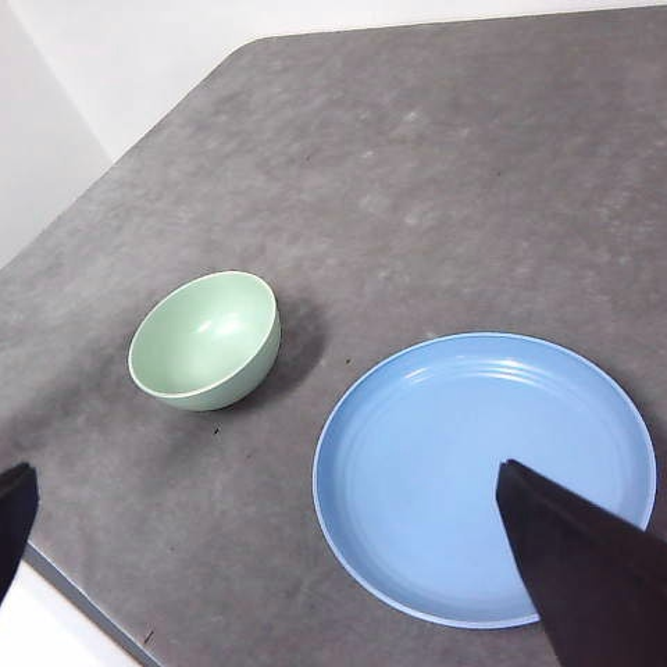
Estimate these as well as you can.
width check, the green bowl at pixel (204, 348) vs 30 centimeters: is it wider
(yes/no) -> no
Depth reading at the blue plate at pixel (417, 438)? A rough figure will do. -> 43 centimeters
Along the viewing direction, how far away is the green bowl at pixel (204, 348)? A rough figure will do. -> 57 centimeters
